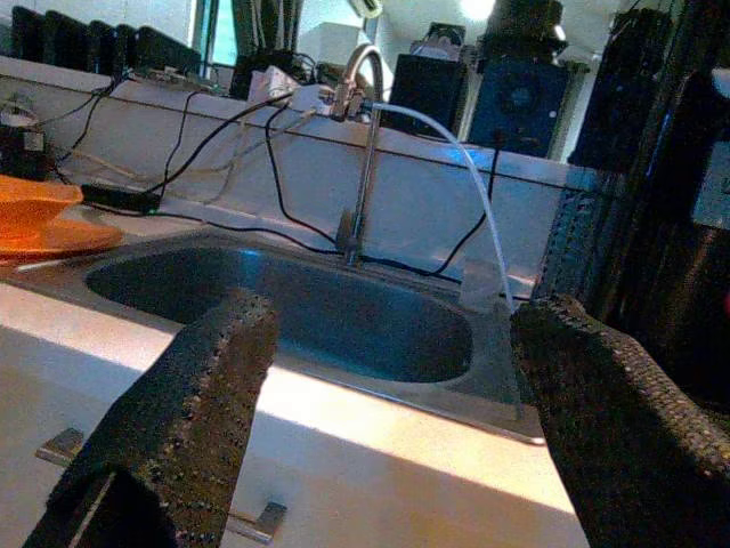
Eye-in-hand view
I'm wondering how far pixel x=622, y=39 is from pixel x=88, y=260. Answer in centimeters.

approx. 66.8 centimeters

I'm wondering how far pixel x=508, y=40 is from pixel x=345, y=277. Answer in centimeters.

approx. 51.6 centimeters

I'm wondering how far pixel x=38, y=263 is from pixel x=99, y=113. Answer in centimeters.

approx. 53.0 centimeters

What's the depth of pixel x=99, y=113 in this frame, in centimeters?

approx. 90.6 centimeters

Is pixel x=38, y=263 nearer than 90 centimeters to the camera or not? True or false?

true

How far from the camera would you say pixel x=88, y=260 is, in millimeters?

approx. 553 millimeters

